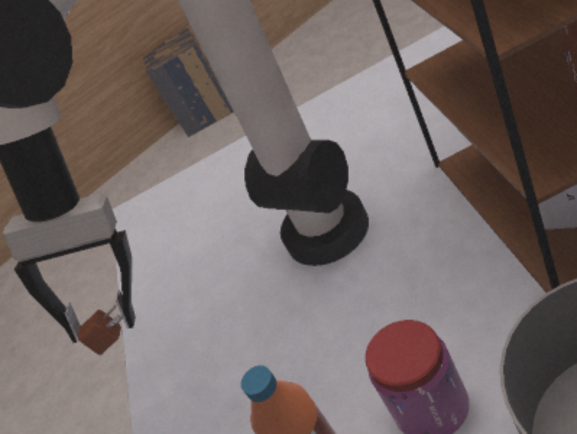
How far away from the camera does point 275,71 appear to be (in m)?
0.801

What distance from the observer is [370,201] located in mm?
990

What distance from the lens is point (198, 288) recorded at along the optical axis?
1.011 metres

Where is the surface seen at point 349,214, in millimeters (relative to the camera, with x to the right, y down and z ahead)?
(83, -3, 934)

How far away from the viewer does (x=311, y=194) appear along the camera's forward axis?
849 millimetres

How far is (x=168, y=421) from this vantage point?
85.2cm

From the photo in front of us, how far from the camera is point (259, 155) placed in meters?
0.860

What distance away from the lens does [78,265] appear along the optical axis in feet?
8.933

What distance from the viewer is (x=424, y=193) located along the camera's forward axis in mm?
956

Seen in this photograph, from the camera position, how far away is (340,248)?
3.003 ft
